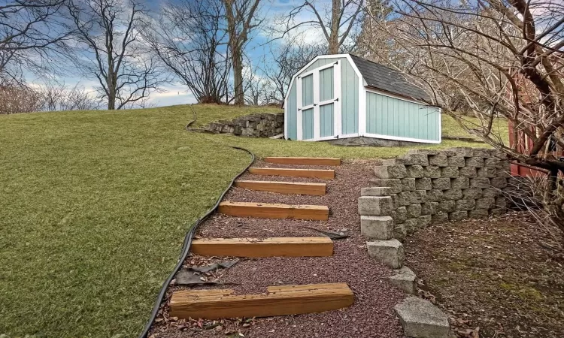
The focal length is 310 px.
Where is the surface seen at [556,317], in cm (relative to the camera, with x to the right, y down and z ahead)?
(204, 110, 232)

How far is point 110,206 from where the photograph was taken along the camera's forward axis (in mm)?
2939

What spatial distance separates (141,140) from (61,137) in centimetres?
156

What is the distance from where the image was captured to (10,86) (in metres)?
11.2

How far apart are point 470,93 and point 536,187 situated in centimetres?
124

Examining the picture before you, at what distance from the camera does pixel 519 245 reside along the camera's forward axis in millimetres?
3537

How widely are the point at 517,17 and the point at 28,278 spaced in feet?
10.5

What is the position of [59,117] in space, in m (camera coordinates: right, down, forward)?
(-5.98, -1.39, 8.41)

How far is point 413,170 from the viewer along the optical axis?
3.90 meters

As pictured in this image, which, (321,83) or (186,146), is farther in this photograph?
(321,83)

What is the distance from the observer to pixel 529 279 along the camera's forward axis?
286cm

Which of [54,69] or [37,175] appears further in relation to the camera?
[54,69]

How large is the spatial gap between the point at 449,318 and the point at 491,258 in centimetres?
157

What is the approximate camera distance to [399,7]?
6.31 ft

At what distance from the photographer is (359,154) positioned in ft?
18.1

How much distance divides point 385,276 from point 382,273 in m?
0.04

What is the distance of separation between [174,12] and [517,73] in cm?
1338

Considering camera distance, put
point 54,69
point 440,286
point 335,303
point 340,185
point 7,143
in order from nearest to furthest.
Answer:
point 335,303 → point 440,286 → point 340,185 → point 7,143 → point 54,69

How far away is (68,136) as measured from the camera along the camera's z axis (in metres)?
6.22

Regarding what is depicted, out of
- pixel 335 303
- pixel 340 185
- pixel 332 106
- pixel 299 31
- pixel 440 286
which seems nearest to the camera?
pixel 335 303

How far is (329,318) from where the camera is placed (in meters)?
1.79

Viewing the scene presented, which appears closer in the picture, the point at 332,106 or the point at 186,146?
the point at 186,146

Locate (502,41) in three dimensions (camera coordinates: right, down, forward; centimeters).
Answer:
(105, -60, 148)
